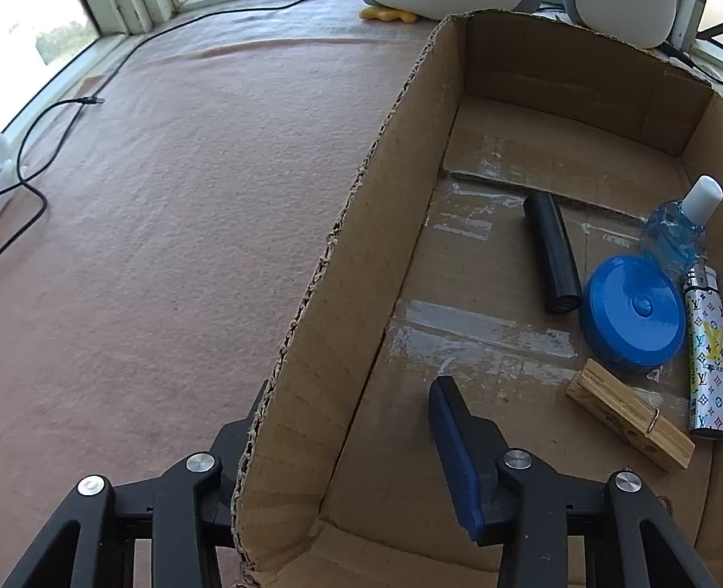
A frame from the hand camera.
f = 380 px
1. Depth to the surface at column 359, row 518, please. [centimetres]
Estimated at 11.1cm.
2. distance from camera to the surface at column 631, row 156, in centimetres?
17.5cm.
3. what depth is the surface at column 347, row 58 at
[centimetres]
That's 25.4cm.
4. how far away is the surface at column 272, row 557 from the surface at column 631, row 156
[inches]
They're about 9.9in apart.
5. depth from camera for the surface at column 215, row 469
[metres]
That's 0.072m.
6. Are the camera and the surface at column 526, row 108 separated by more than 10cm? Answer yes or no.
Yes.
